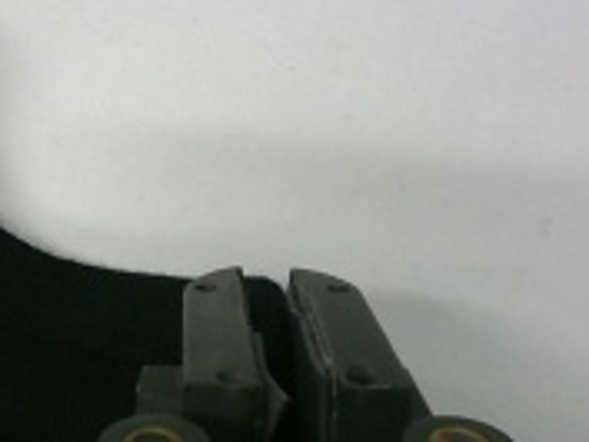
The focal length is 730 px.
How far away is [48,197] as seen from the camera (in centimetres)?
14.8

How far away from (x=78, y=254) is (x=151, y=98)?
0.133ft

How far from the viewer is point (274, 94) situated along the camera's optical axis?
0.154 meters

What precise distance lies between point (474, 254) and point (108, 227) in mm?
70

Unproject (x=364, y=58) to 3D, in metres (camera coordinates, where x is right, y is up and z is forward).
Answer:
(0.014, 0.033, 0.156)

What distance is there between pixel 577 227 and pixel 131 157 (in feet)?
0.284

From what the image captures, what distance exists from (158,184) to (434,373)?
65mm

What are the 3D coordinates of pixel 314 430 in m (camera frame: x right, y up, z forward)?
(0.002, -0.023, 0.080)

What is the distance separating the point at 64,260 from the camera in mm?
131

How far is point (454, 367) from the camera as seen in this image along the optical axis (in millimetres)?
127

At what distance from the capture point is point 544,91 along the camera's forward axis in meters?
0.149

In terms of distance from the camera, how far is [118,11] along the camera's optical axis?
16.8cm

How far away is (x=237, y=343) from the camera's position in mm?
85

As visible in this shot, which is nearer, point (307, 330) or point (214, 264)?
point (307, 330)

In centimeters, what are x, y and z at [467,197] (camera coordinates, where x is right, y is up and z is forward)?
(3.2, 0.4, 14.1)

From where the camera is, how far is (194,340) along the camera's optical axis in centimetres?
8.6

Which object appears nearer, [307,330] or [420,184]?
[307,330]

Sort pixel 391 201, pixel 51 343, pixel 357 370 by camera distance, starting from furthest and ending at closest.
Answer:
pixel 391 201
pixel 51 343
pixel 357 370

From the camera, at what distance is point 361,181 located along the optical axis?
0.144 m

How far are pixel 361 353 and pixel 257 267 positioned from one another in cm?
5.7

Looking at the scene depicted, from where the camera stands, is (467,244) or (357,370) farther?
(467,244)

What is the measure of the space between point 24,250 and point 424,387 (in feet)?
0.251

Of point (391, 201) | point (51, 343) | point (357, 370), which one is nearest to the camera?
point (357, 370)
